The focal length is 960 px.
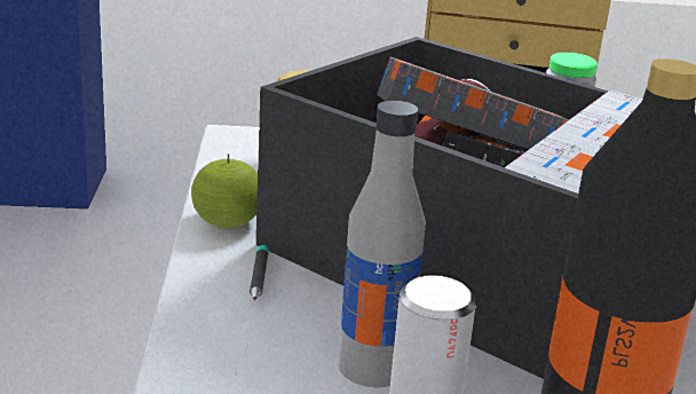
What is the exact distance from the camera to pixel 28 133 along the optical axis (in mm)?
2669

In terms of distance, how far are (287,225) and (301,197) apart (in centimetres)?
3.9

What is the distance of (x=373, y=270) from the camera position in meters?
0.736

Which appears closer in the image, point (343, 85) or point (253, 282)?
point (253, 282)

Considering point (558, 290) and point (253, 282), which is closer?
point (558, 290)

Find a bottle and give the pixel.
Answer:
(381,250)

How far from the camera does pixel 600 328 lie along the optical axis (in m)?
0.618

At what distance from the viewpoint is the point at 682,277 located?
1.957 feet

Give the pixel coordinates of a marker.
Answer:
(259,272)

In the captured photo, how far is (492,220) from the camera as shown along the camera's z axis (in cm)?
78.8

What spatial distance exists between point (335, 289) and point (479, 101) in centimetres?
22.3

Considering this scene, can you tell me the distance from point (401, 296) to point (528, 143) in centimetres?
30.9

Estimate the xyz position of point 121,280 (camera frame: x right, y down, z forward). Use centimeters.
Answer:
(-56.8, 20.9, 244.8)

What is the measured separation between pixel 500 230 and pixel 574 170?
7.9cm

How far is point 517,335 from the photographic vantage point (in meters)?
0.809

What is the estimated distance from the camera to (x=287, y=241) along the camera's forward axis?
37.43 inches

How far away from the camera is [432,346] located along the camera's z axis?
25.64 inches

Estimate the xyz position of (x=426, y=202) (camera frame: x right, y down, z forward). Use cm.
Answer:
(6.7, 0.4, 82.6)
